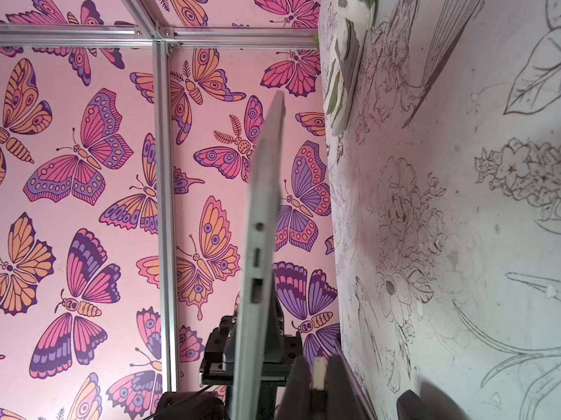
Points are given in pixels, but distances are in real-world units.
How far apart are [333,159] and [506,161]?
1.503 feet

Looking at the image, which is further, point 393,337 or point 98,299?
point 98,299

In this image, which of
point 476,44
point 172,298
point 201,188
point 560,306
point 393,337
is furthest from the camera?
point 201,188

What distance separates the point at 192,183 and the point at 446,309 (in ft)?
2.145

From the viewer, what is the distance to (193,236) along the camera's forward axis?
0.728 meters

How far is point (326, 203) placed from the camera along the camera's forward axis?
72.7cm

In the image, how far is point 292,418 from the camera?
68 millimetres

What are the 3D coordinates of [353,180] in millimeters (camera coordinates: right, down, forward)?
(115, -43, 426)

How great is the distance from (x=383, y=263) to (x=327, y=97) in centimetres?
31.1

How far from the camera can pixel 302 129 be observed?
0.743m

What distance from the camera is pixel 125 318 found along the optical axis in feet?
2.362

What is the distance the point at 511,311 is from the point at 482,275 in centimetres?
2.3

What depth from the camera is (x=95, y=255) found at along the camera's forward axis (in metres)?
0.734

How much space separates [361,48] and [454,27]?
7.71 inches

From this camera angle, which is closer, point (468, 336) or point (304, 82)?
point (468, 336)

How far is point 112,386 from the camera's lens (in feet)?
2.326

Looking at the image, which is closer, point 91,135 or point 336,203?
point 336,203

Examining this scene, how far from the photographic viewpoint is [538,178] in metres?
0.110

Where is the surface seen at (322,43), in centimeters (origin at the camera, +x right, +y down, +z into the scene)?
(9.5, -33.6, 60.8)

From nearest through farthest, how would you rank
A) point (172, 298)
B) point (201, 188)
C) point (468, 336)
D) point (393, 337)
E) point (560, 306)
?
point (560, 306), point (468, 336), point (393, 337), point (172, 298), point (201, 188)

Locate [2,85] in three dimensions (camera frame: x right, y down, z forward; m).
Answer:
(-0.651, -0.276, 0.769)

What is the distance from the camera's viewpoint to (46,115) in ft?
2.499

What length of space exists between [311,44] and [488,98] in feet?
2.281
